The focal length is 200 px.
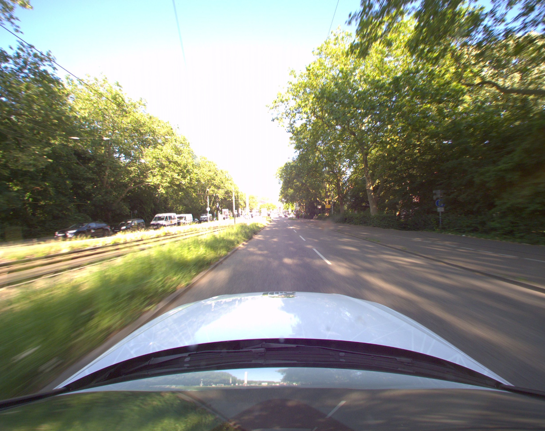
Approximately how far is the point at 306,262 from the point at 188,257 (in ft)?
11.4

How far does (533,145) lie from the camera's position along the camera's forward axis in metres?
8.19

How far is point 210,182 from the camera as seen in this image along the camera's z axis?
66277 millimetres

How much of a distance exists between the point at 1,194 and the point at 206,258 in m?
22.5

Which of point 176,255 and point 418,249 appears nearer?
point 176,255

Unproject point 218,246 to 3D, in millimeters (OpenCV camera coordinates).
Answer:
(-2093, 1148, 7352)

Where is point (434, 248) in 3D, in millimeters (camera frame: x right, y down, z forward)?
(6455, 1358, 8299)

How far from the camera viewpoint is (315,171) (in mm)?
27774

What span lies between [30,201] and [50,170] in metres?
3.58

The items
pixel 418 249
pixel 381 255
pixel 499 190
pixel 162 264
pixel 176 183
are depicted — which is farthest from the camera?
pixel 176 183

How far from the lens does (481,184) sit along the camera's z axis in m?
11.2

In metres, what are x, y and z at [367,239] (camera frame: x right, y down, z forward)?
(5.36, 1.47, 12.02)

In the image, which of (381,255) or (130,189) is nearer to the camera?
(381,255)

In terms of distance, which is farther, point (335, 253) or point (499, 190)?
point (499, 190)

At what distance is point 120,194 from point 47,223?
28.7ft

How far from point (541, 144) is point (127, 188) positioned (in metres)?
40.3

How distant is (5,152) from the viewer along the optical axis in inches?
657

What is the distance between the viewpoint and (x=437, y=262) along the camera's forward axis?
6.51 m

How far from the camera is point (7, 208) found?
51.8ft

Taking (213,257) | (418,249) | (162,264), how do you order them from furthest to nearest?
(418,249) > (213,257) > (162,264)

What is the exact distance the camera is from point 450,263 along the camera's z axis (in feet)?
20.3

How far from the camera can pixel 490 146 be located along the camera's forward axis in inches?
446

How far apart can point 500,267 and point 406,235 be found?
307 inches
